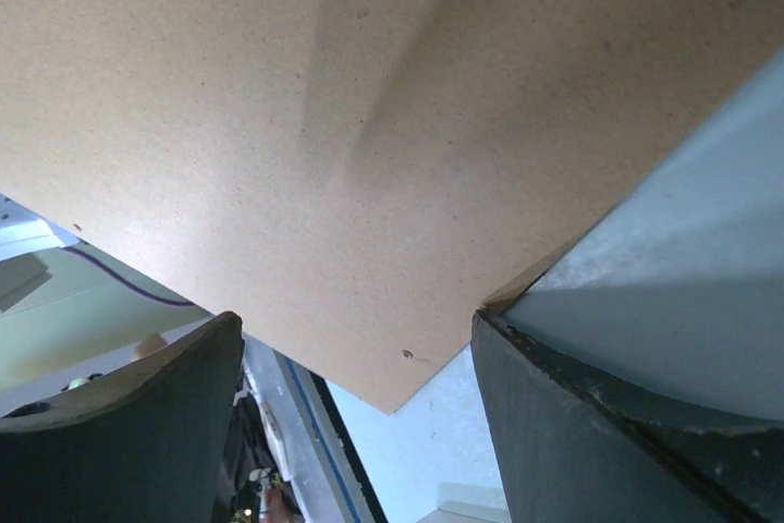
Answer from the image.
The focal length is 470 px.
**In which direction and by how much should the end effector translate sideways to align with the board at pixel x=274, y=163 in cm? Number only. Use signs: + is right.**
-2.5

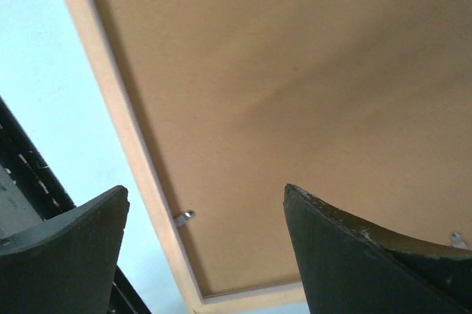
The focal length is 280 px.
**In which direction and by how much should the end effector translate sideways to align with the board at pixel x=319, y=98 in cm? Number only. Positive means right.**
8.1

